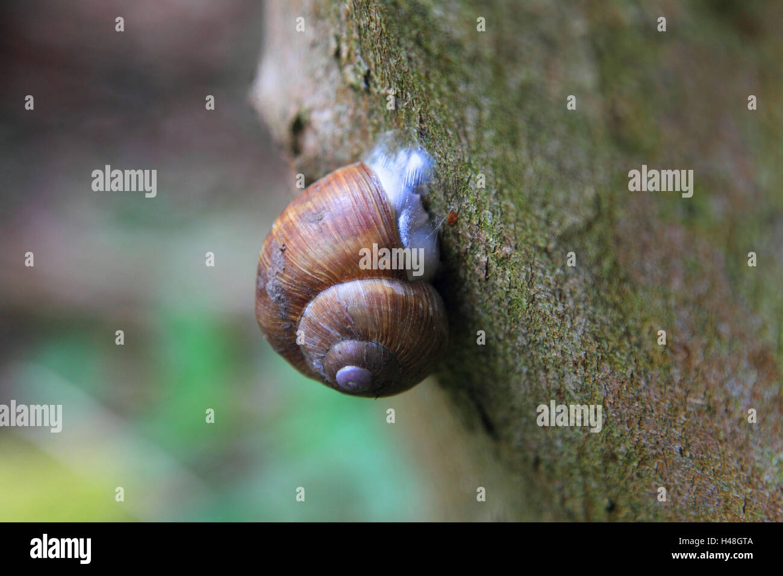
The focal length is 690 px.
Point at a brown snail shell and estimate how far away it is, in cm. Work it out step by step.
Pixel: (347, 294)
Endpoints: (333, 172), (365, 395)
Size in pixels = √((365 - 333)² + (395 - 172)²) = 225 px
True size ≈ 3.7 cm
Distance = focal length × true size / size in pixels = 690 × 3.7 / 225 = 11.3 cm
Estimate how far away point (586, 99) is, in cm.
7.3
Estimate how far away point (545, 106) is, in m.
0.075
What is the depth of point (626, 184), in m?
0.077
